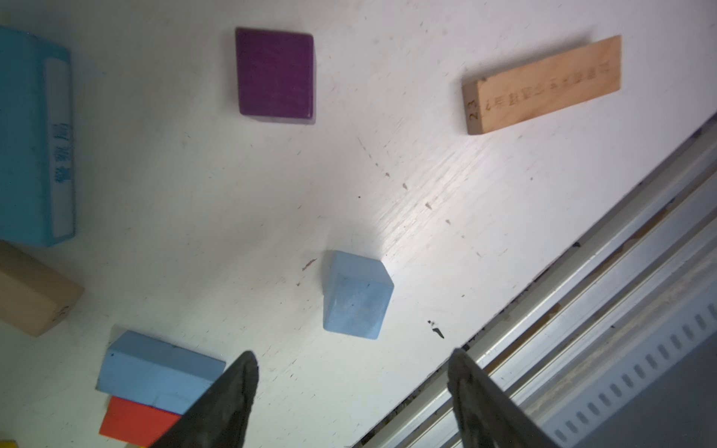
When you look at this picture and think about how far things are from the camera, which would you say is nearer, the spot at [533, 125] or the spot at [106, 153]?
the spot at [106, 153]
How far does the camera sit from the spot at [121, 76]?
around 0.115 m
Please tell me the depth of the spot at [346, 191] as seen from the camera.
around 0.141 m
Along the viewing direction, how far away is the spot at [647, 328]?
around 0.190 m
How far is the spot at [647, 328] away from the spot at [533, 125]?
around 0.174 m
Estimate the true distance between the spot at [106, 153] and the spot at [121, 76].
around 0.036 m
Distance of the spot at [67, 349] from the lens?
around 0.147 m
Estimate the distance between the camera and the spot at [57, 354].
around 0.147 m
